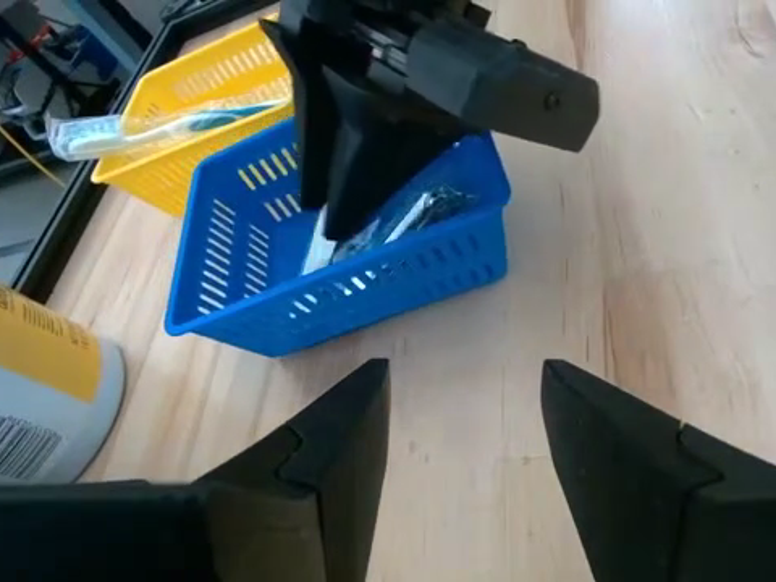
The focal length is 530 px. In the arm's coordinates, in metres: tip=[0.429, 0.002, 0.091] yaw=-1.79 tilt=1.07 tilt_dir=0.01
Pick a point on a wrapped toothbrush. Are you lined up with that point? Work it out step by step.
Wrapped toothbrush: at (165, 125)
Going straight down, the gripper lands at: (555, 513)
Error right in the picture ≈ -0.197 m
Error up in the picture ≈ 0.240 m
Picture right, in the arm's axes = (cos(yaw), sin(yaw)) = (cos(-1.79), sin(-1.79)) = (-0.217, -0.976)
Picture up, in the arm's axes = (-sin(yaw), cos(yaw)) = (0.976, -0.217)
Move = error right × picture right + error up × picture up = -0.197 × (-0.217, -0.976) + 0.240 × (0.976, -0.217) = (0.277, 0.140) m
New position = tip + move = (0.429, 0.002) + (0.277, 0.140) = (0.706, 0.142) m
Length of the move = √(0.277² + 0.140²) = 0.310 m
Lined up (within 0.02 m)? 0.310 ≥ 0.02, so no
